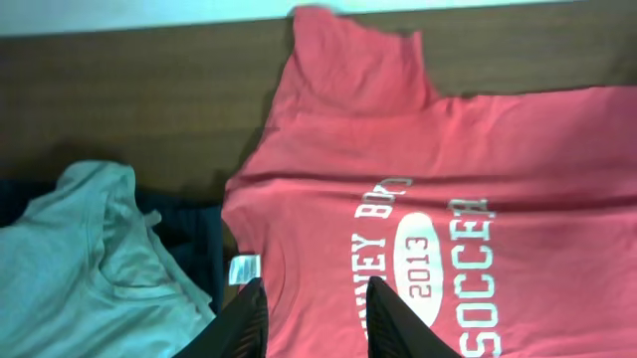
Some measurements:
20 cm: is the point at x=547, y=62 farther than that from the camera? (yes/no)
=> yes
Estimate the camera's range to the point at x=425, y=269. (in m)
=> The camera is 0.406 m from the point at x=425, y=269.
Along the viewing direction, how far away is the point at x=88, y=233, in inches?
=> Its depth is about 12.6 in.
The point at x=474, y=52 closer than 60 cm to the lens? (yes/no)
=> yes
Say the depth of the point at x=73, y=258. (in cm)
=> Looks like 30.9 cm.
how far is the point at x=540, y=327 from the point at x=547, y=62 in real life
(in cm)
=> That's roughly 35.3 cm.
